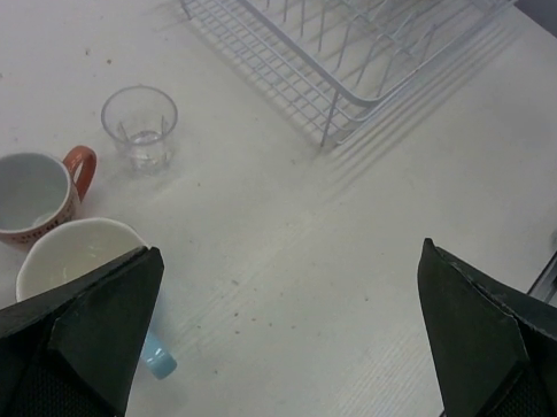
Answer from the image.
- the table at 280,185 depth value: 0.464 meters
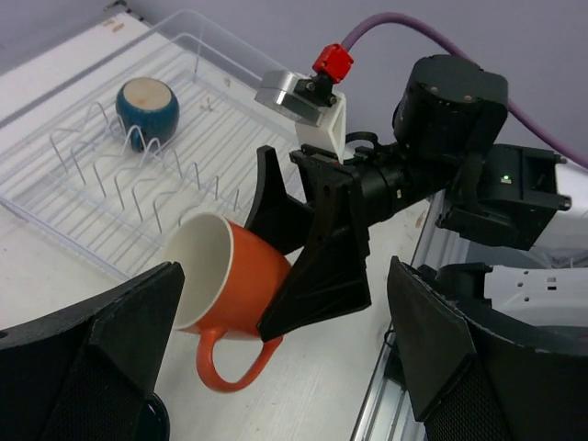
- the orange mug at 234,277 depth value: 0.221 meters
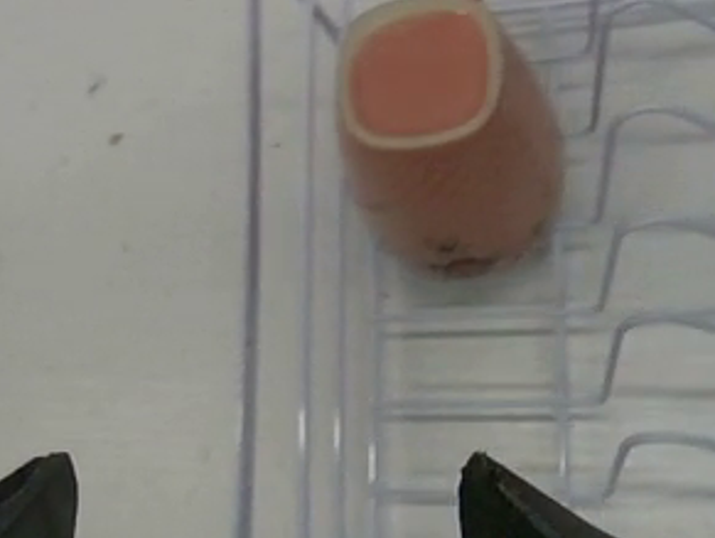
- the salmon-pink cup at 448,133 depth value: 0.247 meters
